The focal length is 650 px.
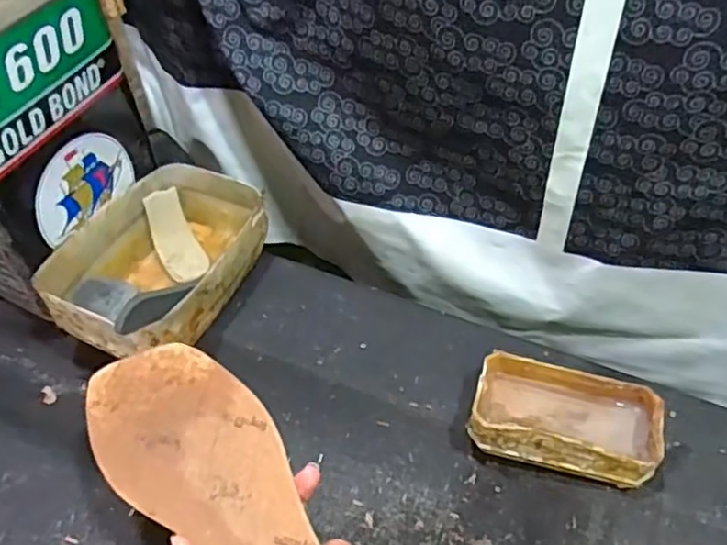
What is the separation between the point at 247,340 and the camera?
549 millimetres

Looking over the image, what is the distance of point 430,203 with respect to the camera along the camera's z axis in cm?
70.9

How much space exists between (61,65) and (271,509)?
347 mm

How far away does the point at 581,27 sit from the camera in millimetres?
515

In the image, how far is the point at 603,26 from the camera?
0.51m

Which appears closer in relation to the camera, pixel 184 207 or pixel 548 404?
pixel 548 404

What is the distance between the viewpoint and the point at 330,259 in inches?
37.50

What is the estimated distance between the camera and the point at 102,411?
1.244 ft

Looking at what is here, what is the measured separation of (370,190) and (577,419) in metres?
0.34

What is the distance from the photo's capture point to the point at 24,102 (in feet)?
1.49

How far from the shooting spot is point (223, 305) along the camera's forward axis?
21.70 inches

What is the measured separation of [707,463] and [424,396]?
0.20 metres

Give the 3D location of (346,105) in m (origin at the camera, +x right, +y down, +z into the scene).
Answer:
(-0.018, -0.175, 0.686)

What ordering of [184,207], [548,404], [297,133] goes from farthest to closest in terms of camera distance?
[297,133] → [184,207] → [548,404]

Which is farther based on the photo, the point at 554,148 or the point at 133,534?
the point at 554,148

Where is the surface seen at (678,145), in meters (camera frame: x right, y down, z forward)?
(0.266, -0.107, 0.546)

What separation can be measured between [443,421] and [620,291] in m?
0.29

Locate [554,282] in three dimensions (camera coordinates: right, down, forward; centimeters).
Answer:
(20.7, 1.0, 70.1)

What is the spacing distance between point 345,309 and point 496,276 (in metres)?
0.23

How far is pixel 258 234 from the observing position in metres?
0.56

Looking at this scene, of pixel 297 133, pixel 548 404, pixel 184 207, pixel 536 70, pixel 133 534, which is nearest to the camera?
pixel 133 534

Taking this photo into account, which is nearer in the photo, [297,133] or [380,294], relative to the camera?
[380,294]

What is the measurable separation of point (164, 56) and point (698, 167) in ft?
1.90
